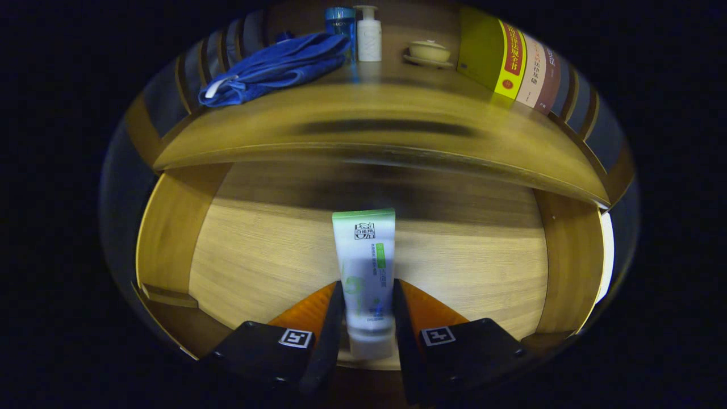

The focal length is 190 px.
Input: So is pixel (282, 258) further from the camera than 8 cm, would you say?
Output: Yes.
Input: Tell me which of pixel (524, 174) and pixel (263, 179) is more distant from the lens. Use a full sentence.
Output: Seen from the camera, of pixel (524, 174) and pixel (263, 179) the further one is pixel (263, 179).
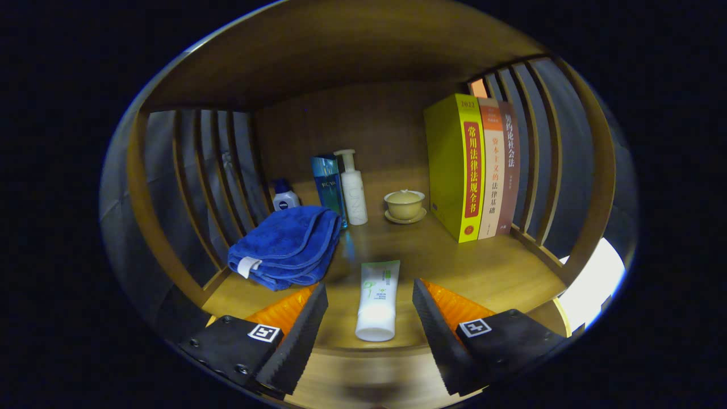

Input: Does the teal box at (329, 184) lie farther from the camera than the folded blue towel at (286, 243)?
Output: Yes.
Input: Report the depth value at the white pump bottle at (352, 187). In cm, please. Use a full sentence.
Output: In camera coordinates, the white pump bottle at (352, 187) has a depth of 41.6 cm.
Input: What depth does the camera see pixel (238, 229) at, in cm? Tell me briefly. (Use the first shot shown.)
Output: Pixel (238, 229) appears at a camera distance of 22.0 cm.
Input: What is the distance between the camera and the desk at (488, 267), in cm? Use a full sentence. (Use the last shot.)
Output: Measured from the camera, the desk at (488, 267) is 23.7 cm away.
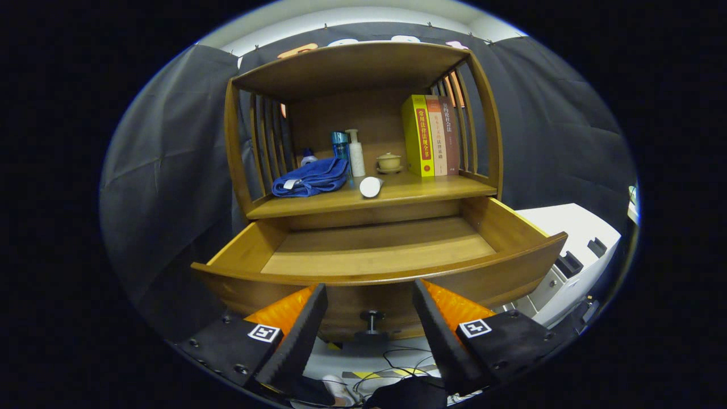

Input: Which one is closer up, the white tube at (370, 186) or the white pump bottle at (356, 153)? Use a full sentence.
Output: Of the white tube at (370, 186) and the white pump bottle at (356, 153), nearest the camera position is the white tube.
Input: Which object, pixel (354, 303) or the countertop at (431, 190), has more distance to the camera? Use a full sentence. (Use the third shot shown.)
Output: Of pixel (354, 303) and the countertop at (431, 190), the one with the larger depth is the countertop at (431, 190).
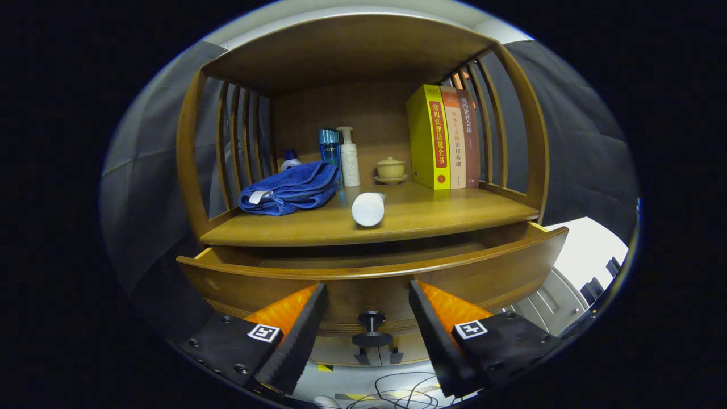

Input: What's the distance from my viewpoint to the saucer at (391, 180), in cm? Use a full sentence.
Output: The camera is separated from the saucer at (391, 180) by 49.8 cm.
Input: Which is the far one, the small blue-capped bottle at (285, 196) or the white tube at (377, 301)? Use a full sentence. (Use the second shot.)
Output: Of the two, the small blue-capped bottle at (285, 196) and the white tube at (377, 301), the farther is the small blue-capped bottle.
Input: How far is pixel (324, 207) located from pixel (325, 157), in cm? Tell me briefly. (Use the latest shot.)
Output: From pixel (324, 207) to pixel (325, 157) it is 21.4 cm.
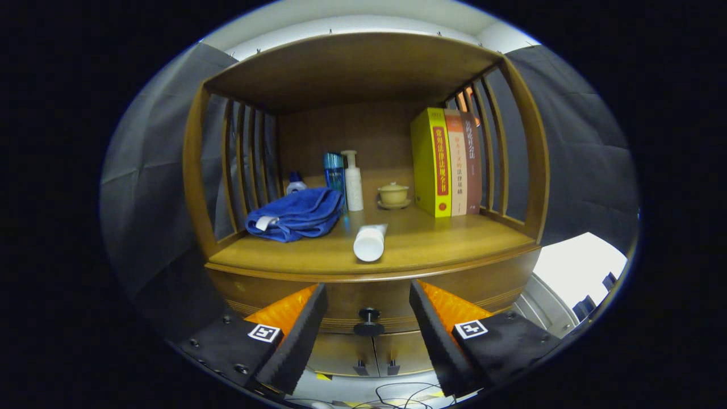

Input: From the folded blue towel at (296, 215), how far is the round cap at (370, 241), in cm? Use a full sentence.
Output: Taking depth into account, the folded blue towel at (296, 215) and the round cap at (370, 241) are 18.2 cm apart.
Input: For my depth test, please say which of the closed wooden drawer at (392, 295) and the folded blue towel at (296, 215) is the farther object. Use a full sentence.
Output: Comparing how far the closed wooden drawer at (392, 295) and the folded blue towel at (296, 215) are from the camera, the farther is the folded blue towel.
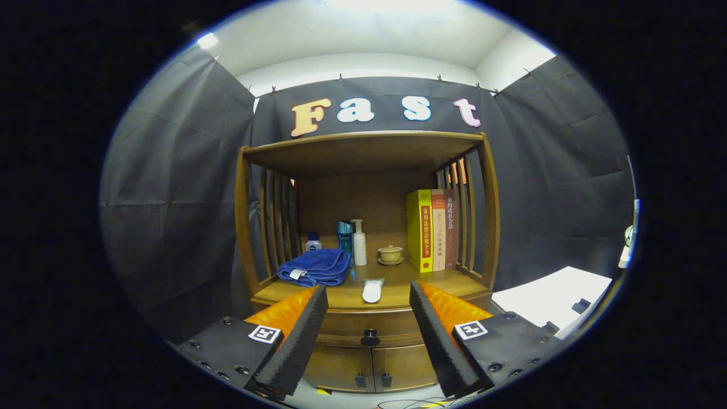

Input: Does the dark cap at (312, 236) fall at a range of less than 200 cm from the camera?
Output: Yes.
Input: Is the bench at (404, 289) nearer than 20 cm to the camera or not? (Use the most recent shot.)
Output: No.
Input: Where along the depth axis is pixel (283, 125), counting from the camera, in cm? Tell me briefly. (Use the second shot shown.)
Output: Measured from the camera, pixel (283, 125) is 40.2 cm away.
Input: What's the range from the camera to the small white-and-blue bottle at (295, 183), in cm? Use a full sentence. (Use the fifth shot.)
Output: In camera coordinates, the small white-and-blue bottle at (295, 183) has a depth of 53.9 cm.
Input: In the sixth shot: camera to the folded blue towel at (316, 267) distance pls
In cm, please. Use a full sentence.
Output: By my estimate, the folded blue towel at (316, 267) is 49.0 cm from the camera.
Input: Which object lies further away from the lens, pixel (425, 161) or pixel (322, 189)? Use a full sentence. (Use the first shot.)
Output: Of pixel (425, 161) and pixel (322, 189), the one with the larger depth is pixel (322, 189).
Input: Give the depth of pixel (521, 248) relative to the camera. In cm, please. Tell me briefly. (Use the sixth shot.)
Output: The camera is separated from pixel (521, 248) by 96.3 cm.
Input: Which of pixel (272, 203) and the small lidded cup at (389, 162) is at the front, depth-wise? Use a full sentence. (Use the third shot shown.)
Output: Of the small lidded cup at (389, 162) and pixel (272, 203), the one nearer the lens is pixel (272, 203).
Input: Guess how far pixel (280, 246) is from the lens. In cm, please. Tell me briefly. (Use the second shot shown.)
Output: The camera sees pixel (280, 246) at a depth of 26.4 cm.
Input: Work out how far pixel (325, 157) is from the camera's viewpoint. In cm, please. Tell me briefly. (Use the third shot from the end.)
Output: Pixel (325, 157) appears at a camera distance of 48.4 cm.
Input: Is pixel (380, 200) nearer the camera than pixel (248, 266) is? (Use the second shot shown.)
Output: No.
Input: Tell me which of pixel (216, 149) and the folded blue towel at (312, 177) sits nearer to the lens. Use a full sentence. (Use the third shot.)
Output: Weighing pixel (216, 149) against the folded blue towel at (312, 177) for camera distance, the nearer is the folded blue towel at (312, 177).
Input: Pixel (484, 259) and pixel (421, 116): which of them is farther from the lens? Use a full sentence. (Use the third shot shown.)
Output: Seen from the camera, of pixel (484, 259) and pixel (421, 116) the further one is pixel (421, 116).
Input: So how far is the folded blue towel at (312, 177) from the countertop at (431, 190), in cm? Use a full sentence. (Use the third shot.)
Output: The folded blue towel at (312, 177) and the countertop at (431, 190) sit about 30.0 cm from each other.
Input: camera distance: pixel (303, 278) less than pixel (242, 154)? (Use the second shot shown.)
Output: Yes.
